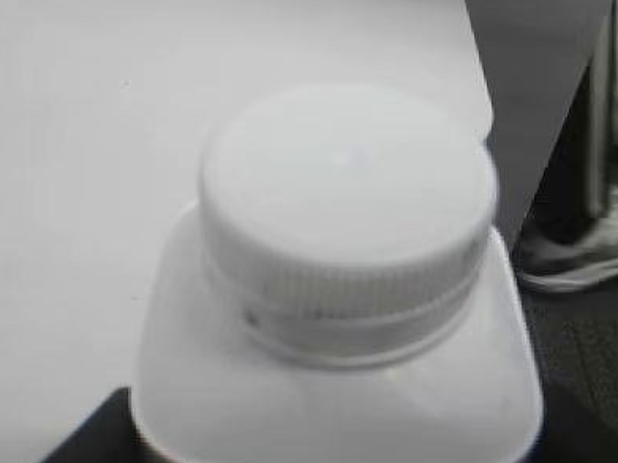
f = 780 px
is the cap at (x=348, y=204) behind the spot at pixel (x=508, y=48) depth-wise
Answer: No.
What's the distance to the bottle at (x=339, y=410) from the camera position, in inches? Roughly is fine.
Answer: 4 in.
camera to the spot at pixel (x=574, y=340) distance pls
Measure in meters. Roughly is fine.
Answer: 1.07 m.
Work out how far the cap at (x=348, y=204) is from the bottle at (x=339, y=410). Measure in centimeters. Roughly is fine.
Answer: 3 cm.
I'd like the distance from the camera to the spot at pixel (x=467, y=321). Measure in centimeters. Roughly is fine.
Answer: 11 cm.
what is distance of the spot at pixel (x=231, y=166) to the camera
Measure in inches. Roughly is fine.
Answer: 4 in.
